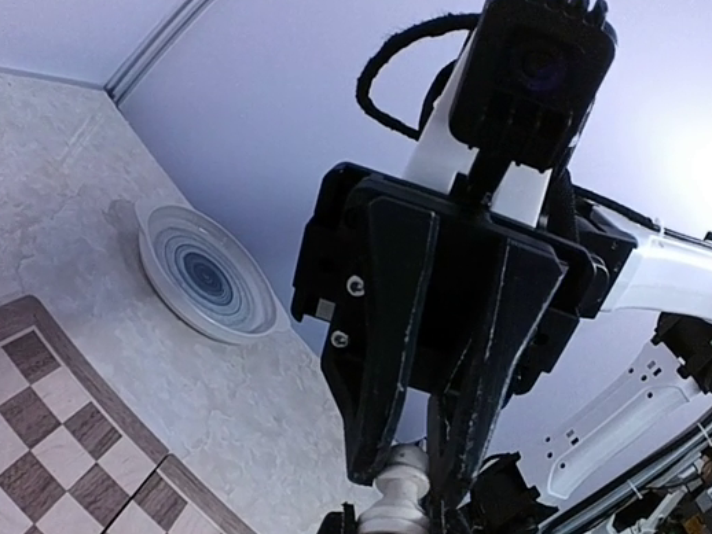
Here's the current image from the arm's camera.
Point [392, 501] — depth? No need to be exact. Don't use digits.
Three inches.

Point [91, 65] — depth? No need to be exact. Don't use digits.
Twenty-four inches.

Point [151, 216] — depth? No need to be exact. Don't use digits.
Nineteen inches.

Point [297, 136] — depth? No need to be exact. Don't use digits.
Twenty-six inches.

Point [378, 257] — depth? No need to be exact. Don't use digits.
Five inches.

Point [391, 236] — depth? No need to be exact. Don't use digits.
Five inches.

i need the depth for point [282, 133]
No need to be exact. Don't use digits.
Twenty-six inches.

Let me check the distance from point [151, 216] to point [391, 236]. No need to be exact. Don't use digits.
Sixteen inches.

